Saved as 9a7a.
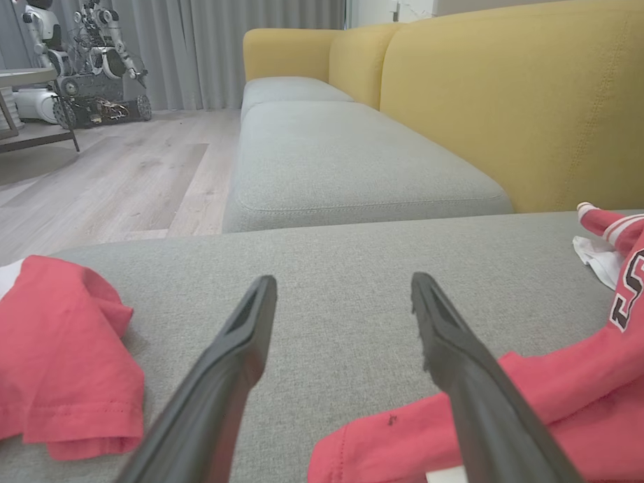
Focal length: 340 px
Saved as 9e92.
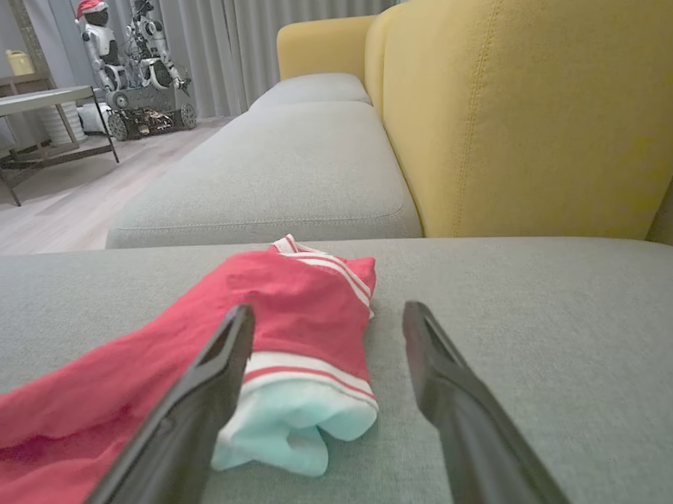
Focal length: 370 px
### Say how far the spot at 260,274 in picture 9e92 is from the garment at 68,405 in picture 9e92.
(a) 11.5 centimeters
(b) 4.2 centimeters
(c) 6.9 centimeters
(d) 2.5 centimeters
(a) 11.5 centimeters

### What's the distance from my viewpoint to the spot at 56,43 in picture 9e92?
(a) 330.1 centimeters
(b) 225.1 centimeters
(a) 330.1 centimeters

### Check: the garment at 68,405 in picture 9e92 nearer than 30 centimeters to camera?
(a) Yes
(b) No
(a) Yes

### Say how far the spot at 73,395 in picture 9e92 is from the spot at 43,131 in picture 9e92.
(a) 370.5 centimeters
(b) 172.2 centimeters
(a) 370.5 centimeters

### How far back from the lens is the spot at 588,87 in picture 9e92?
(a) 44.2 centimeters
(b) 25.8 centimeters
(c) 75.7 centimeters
(a) 44.2 centimeters

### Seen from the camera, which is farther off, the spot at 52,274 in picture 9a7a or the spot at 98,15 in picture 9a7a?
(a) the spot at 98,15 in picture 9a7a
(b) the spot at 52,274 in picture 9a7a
(a) the spot at 98,15 in picture 9a7a

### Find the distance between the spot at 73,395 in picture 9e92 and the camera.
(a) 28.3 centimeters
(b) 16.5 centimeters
(b) 16.5 centimeters

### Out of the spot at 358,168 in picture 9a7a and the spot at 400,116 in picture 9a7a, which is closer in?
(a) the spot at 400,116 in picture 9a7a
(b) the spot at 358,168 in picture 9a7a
(b) the spot at 358,168 in picture 9a7a

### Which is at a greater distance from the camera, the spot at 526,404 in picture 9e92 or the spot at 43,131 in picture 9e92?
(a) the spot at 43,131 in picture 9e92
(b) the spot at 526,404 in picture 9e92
(a) the spot at 43,131 in picture 9e92

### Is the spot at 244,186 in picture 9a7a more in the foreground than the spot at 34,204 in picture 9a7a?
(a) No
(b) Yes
(b) Yes

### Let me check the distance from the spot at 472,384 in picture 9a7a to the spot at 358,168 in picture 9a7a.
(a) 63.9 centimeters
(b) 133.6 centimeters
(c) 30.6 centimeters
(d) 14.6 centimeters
(a) 63.9 centimeters

